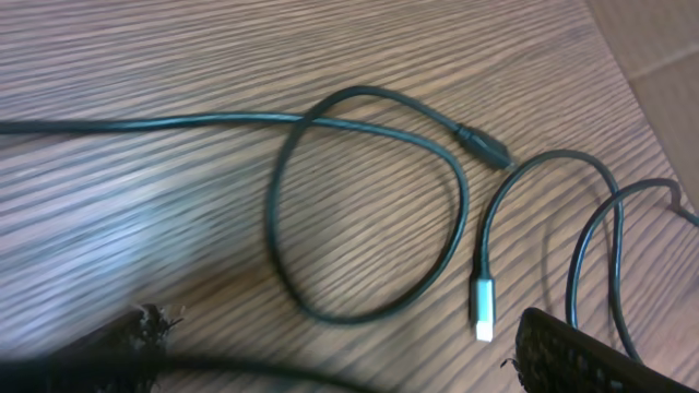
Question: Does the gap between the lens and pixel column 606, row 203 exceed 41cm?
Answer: No.

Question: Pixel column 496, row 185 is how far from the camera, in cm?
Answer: 19.8cm.

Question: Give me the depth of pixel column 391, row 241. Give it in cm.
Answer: 16.4cm.

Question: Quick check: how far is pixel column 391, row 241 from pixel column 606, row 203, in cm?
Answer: 14.8cm.

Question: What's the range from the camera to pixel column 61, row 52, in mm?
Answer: 127mm.

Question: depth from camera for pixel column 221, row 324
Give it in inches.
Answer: 5.1in.

